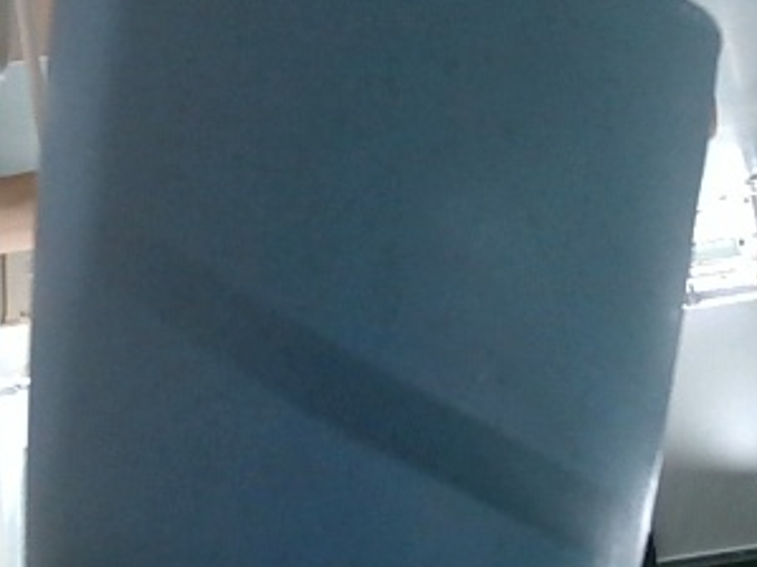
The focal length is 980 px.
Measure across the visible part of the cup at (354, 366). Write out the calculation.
Actual span ≈ 6.1 cm
Edge pixels: (33, 345), (673, 388)
Span in pixels = sqrt((673 - 33)^2 + (388 - 345)^2) = 641 px
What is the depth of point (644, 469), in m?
0.10
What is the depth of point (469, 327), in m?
0.08
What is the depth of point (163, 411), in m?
0.08
